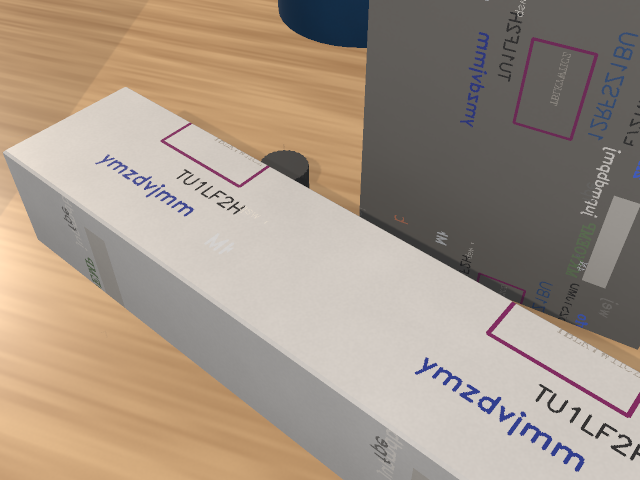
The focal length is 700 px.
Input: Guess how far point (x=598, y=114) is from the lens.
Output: around 165 millimetres
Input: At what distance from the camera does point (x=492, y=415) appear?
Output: around 147 millimetres
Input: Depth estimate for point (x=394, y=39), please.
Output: around 181 millimetres
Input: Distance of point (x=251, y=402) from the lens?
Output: around 190 millimetres
